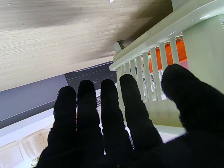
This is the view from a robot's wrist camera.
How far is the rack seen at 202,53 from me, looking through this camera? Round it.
16cm.
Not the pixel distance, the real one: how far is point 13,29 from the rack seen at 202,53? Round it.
23cm.
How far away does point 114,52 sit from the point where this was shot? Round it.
42cm.
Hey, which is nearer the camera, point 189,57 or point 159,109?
Point 189,57.
